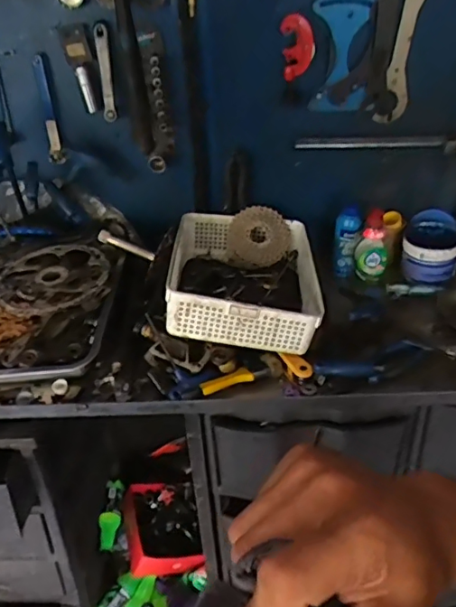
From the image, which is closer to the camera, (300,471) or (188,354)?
(300,471)

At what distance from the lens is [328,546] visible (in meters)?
0.222

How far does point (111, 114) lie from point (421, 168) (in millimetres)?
587

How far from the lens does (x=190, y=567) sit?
1.275 metres

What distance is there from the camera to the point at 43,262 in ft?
3.155

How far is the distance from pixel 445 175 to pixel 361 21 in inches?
12.93

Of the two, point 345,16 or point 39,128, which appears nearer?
point 345,16

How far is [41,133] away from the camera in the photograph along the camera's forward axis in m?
0.964

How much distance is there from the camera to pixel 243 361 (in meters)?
0.863

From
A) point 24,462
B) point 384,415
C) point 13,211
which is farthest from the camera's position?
point 13,211

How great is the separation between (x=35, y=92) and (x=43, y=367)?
50.1 centimetres

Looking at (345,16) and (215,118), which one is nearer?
(345,16)

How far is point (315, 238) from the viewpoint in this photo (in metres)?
1.035

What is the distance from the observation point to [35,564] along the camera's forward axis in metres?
1.079

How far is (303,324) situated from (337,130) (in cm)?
40.4

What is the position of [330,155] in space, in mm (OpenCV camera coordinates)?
(198, -284, 1013)

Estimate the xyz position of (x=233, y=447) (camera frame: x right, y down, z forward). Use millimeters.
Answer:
(8, 234, 887)

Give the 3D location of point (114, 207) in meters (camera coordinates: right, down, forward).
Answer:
(-0.228, -0.193, 1.051)

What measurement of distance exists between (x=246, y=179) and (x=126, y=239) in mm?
262

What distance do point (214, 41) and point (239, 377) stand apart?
56.0 cm

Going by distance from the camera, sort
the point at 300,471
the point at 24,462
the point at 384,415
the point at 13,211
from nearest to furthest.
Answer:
the point at 300,471, the point at 384,415, the point at 24,462, the point at 13,211

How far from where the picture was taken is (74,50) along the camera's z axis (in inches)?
34.48

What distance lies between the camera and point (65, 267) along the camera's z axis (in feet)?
3.018
